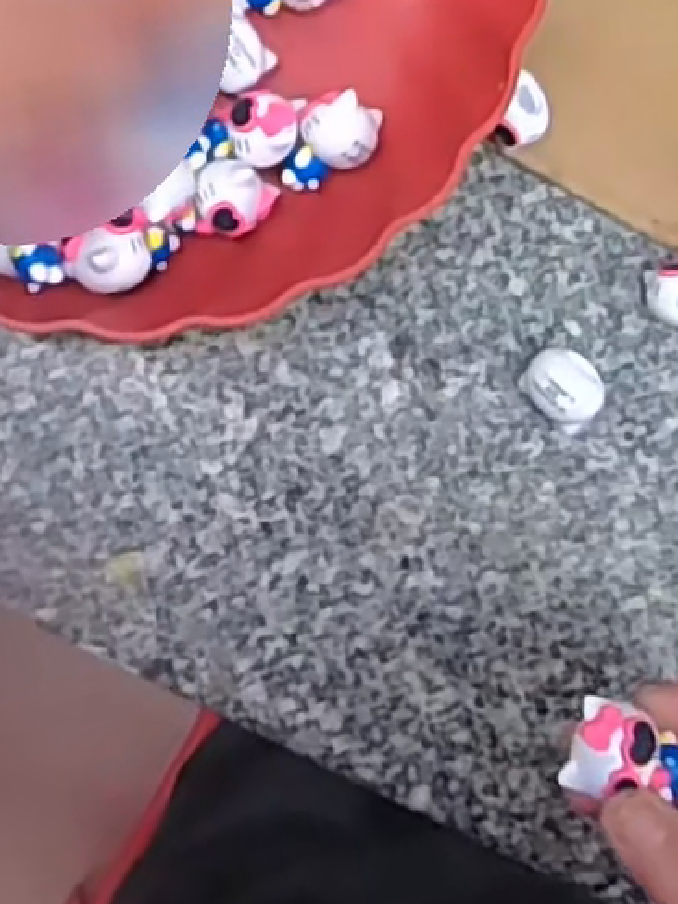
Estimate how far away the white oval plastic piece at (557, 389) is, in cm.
39.1
